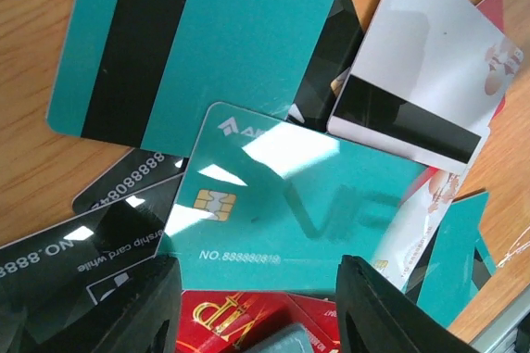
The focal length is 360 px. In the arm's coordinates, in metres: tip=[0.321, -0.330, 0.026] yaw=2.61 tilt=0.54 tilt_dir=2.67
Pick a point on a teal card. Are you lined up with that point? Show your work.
Teal card: at (280, 197)
Going straight down, the gripper lands at: (238, 250)
Offset right in the image ≈ 0.013 m
Offset up in the image ≈ 0.013 m
Image right, in the arm's axes = (cos(yaw), sin(yaw)) = (cos(2.61), sin(2.61)) = (-0.862, 0.507)
Image up, in the arm's axes = (-sin(yaw), cos(yaw)) = (-0.507, -0.862)
Move = offset right × image right + offset up × image up = 0.013 × (-0.862, 0.507) + 0.013 × (-0.507, -0.862) = (-0.018, -0.005) m
Goal = tip + move = (0.321, -0.330) + (-0.018, -0.005) = (0.303, -0.335) m
Length of the move = √((-0.018)² + (-0.005)²) = 0.019 m
Lined up (within 0.02 m)? 0.019 < 0.02, so yes
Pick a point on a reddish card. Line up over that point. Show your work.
Reddish card: at (222, 322)
Going straight down, the gripper lands at: (238, 250)
Offset right in the image ≈ -0.005 m
Offset up in the image ≈ -0.029 m
Image right, in the arm's axes = (cos(yaw), sin(yaw)) = (cos(2.61), sin(2.61)) = (-0.862, 0.507)
Image up, in the arm's axes = (-sin(yaw), cos(yaw)) = (-0.507, -0.862)
Move = offset right × image right + offset up × image up = -0.005 × (-0.862, 0.507) + (-0.029) × (-0.507, -0.862) = (0.019, 0.022) m
Goal = tip + move = (0.321, -0.330) + (0.019, 0.022) = (0.340, -0.308) m
Length of the move = √(0.019² + 0.022²) = 0.029 m
Lined up before moving (within 0.02 m)? 0.029 ≥ 0.02, so no
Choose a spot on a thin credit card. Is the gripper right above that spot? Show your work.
Thin credit card: at (164, 43)
Going straight down, the gripper lands at: (238, 250)
Offset right in the image ≈ -0.016 m
Offset up in the image ≈ 0.058 m
Image right, in the arm's axes = (cos(yaw), sin(yaw)) = (cos(2.61), sin(2.61)) = (-0.862, 0.507)
Image up, in the arm's axes = (-sin(yaw), cos(yaw)) = (-0.507, -0.862)
Move = offset right × image right + offset up × image up = -0.016 × (-0.862, 0.507) + 0.058 × (-0.507, -0.862) = (-0.016, -0.058) m
Goal = tip + move = (0.321, -0.330) + (-0.016, -0.058) = (0.305, -0.388) m
Length of the move = √((-0.016)² + (-0.058)²) = 0.060 m
Lined up (within 0.02 m)? 0.060 ≥ 0.02, so no
